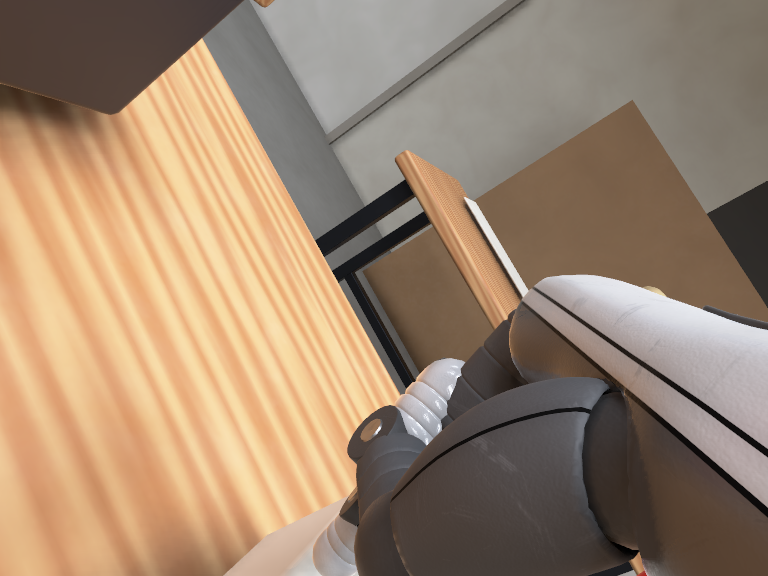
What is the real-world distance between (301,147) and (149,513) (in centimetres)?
316.3

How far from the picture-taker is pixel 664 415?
0.069 metres

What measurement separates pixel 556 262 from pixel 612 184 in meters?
0.438

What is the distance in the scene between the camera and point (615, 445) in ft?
0.252

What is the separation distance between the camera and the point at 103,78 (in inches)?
11.90

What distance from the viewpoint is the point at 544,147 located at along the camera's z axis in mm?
3348

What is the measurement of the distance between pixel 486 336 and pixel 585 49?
5.929 feet

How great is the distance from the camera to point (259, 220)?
0.486 meters

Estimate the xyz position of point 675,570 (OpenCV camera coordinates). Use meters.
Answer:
(0.033, 0.032, 0.063)

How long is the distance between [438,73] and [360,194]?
91.3cm

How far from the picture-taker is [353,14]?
373.4cm

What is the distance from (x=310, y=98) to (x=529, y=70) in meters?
1.483

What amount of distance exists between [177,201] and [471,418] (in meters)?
0.350

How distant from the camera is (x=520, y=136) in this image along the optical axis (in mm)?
3389

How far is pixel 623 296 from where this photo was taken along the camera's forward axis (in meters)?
0.103

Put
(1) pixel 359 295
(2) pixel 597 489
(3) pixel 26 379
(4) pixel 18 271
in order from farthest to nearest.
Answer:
(1) pixel 359 295
(4) pixel 18 271
(3) pixel 26 379
(2) pixel 597 489

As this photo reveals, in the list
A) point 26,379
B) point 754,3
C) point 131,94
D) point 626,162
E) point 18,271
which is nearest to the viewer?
point 26,379

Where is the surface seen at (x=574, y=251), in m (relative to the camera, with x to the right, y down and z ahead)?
(0.914, -0.175, 2.670)

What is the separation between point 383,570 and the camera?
98mm

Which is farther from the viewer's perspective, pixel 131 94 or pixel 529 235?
pixel 529 235

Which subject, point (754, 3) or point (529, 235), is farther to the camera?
point (754, 3)

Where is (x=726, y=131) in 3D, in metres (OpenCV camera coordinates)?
(1.870, -0.854, 3.039)

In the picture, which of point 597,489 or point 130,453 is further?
point 130,453
